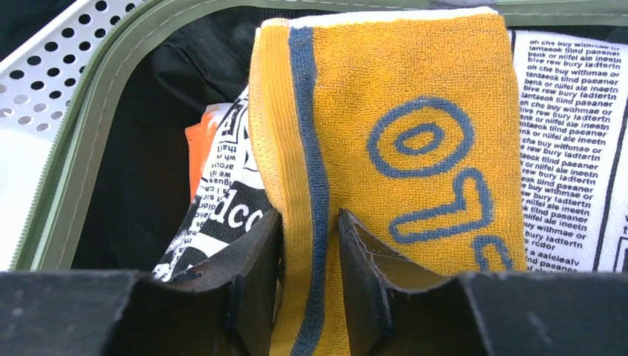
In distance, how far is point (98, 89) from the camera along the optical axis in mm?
166

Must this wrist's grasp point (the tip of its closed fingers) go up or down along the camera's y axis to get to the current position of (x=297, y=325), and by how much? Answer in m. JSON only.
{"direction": "down", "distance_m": 0.047}

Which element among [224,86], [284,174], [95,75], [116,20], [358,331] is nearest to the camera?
[358,331]

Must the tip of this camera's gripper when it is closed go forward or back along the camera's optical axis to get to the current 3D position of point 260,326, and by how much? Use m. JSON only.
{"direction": "back", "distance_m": 0.055}

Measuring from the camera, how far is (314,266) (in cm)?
13.9

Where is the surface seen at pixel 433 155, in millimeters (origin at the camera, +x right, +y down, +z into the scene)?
(55, -11, 146)

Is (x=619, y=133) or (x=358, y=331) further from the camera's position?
(x=619, y=133)

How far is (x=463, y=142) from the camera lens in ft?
0.47

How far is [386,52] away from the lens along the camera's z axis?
0.15 meters

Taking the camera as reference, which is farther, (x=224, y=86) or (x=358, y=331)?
(x=224, y=86)

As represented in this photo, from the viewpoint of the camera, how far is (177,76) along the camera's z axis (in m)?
0.20

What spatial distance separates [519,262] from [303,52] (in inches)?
5.29

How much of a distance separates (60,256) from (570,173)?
0.791 ft

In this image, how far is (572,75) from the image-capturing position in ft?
0.49

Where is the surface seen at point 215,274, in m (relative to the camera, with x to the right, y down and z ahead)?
(-0.022, 0.022, 0.074)

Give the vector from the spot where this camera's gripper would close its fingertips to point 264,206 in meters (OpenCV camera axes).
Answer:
(-0.021, -0.004, 0.006)

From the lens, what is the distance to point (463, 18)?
149 millimetres

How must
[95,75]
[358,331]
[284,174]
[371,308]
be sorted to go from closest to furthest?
[371,308]
[358,331]
[284,174]
[95,75]

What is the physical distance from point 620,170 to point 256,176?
16.5cm

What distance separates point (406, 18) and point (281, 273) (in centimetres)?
13.1

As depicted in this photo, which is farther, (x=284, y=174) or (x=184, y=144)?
(x=184, y=144)

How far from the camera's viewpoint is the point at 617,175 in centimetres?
14.0

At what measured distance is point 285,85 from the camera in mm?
147

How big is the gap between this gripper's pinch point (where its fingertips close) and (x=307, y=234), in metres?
0.01

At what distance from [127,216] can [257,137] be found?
0.10 m

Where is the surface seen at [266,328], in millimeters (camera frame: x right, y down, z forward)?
(-16, 51, 108)

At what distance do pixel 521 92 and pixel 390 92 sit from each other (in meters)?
0.07
